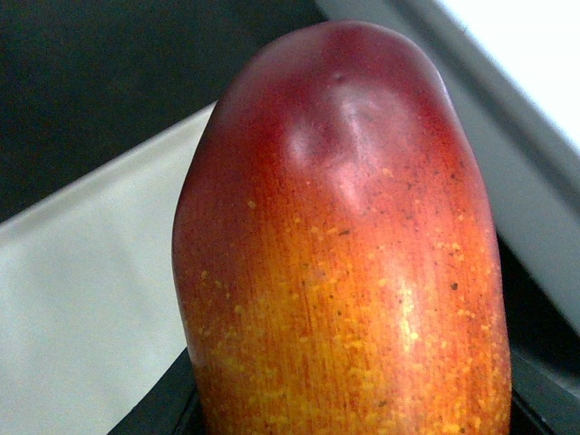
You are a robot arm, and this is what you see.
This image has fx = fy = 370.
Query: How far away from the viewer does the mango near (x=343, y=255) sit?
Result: 57 mm
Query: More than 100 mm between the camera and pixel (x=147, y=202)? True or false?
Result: true
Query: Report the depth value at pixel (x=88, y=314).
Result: 211 mm
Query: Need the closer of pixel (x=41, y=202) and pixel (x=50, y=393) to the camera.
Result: pixel (x=50, y=393)
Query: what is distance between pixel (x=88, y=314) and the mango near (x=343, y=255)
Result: 206 mm
